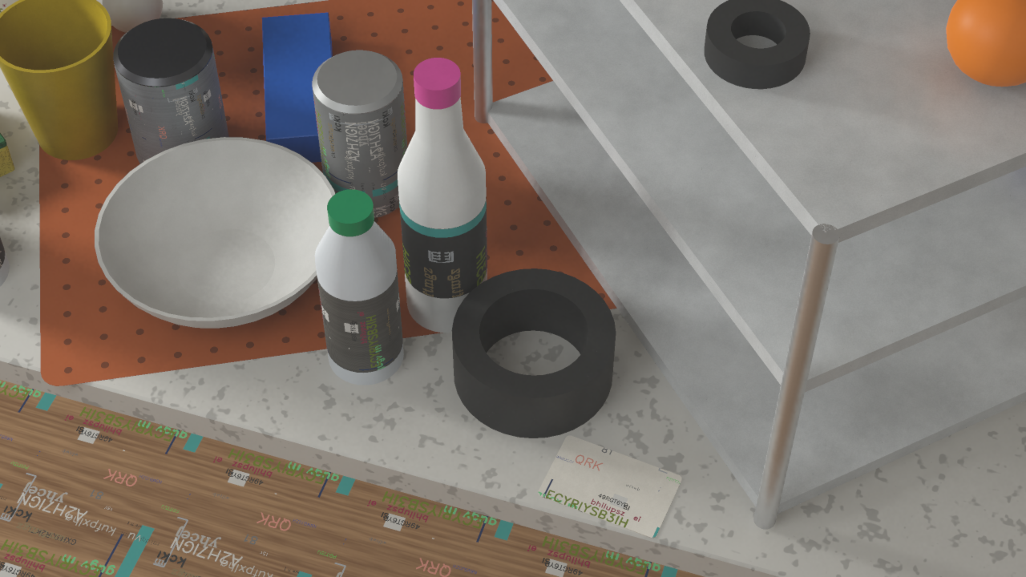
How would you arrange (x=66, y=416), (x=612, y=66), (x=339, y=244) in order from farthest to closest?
(x=66, y=416), (x=612, y=66), (x=339, y=244)

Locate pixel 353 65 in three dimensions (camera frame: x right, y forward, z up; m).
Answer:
(-0.116, 1.263, 0.163)

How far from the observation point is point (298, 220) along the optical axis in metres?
1.309

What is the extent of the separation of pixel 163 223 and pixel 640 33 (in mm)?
387

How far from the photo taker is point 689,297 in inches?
49.83

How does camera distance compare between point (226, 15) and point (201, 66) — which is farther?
point (226, 15)

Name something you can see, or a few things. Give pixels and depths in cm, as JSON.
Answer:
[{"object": "can", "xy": [361, 125], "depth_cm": 124.7}]

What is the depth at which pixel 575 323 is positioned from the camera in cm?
123.1

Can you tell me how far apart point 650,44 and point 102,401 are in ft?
1.544

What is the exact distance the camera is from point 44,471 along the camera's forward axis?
2.301 metres

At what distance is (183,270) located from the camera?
4.243 feet

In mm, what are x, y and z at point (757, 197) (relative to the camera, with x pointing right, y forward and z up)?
(162, 1140, 60)

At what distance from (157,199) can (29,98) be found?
12.4 centimetres

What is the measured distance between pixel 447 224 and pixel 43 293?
32.9 cm

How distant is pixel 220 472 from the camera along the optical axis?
7.547 feet

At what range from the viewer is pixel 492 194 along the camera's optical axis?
4.422 feet

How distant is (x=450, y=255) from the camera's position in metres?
1.194

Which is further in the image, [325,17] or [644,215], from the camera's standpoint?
[325,17]
